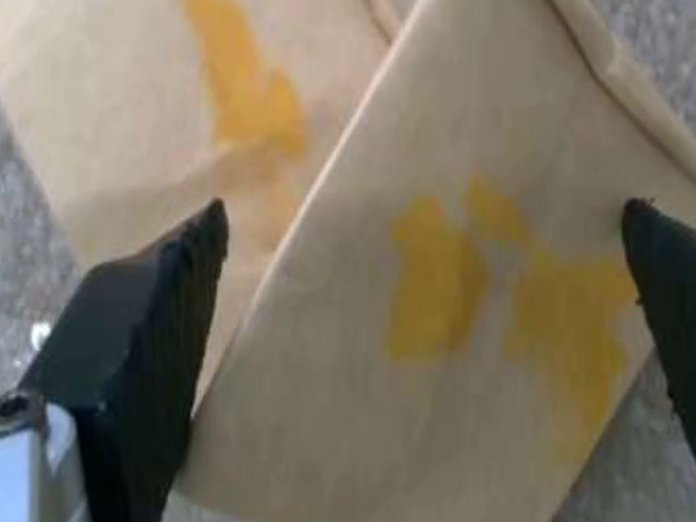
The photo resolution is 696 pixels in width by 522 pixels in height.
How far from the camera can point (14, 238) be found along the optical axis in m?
0.23

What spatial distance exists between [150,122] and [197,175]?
13 millimetres

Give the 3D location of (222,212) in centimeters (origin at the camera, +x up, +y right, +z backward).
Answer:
(0.7, -2.3, -12.6)

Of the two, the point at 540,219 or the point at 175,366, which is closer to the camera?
the point at 175,366

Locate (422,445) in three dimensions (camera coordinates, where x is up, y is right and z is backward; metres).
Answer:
(-0.027, 0.015, -0.131)

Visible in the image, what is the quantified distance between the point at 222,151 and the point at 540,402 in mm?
75

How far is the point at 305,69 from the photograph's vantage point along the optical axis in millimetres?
129

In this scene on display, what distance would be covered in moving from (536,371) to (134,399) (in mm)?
82

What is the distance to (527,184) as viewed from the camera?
12.2 cm

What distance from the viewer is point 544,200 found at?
12.4cm

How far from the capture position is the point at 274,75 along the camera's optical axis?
12.9cm

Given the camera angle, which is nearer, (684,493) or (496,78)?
(496,78)

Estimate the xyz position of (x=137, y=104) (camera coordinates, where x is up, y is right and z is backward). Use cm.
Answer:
(2.3, -4.2, -13.5)

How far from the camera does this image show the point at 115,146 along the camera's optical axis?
0.447 ft

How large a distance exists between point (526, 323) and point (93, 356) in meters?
0.08

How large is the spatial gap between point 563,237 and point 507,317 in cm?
1.6

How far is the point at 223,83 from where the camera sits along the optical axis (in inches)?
5.20

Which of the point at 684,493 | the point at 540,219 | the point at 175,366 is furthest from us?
the point at 684,493

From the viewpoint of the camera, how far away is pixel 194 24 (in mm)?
133

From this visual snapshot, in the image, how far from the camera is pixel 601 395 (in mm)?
144

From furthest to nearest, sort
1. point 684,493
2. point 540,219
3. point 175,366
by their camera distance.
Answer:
point 684,493, point 540,219, point 175,366

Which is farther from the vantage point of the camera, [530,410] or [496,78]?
[530,410]

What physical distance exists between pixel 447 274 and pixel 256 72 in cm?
4.7
